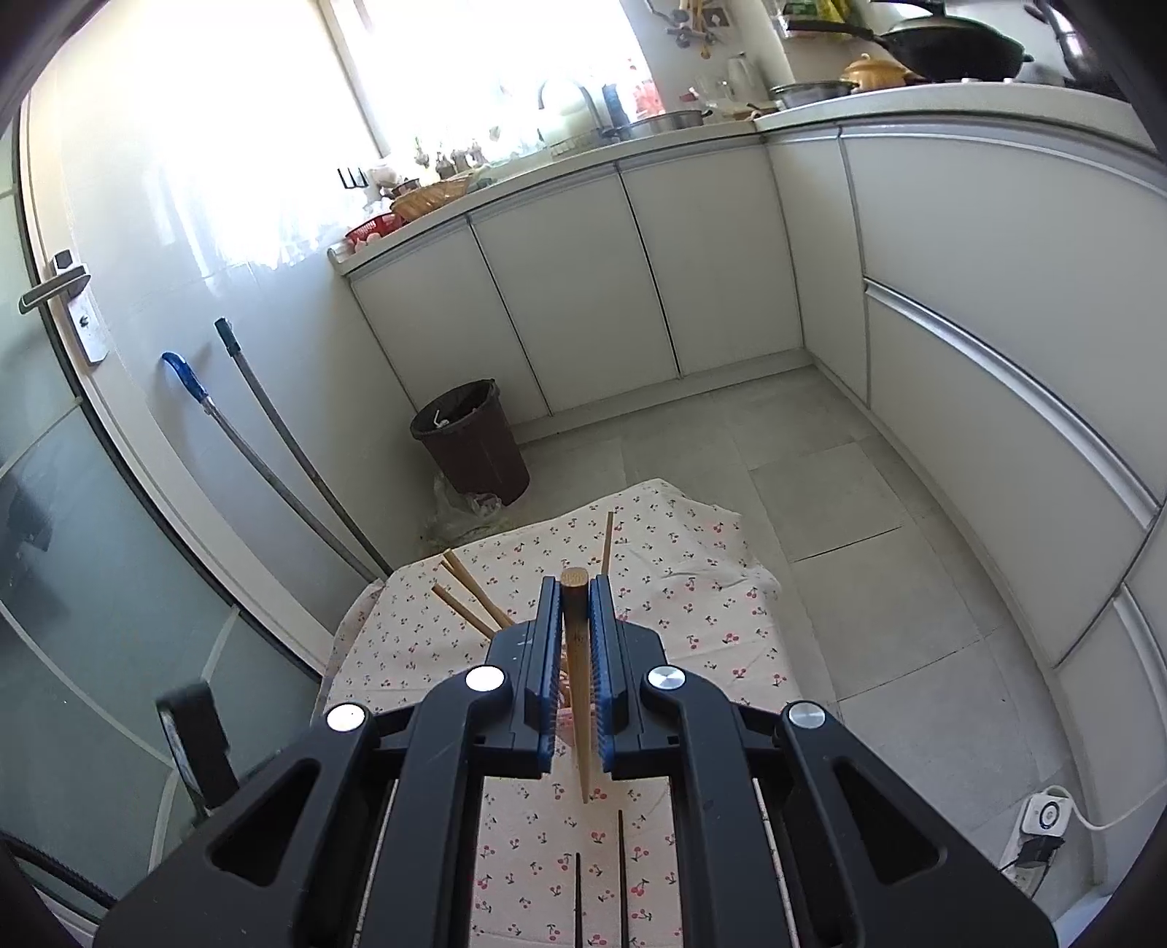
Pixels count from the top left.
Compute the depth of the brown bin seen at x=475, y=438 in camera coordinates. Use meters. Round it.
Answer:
1.08 m.
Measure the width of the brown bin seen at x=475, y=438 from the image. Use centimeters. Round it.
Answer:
21 cm.
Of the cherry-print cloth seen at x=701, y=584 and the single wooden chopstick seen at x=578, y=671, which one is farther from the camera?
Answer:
The cherry-print cloth.
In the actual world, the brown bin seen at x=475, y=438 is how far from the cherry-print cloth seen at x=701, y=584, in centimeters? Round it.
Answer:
73 cm.
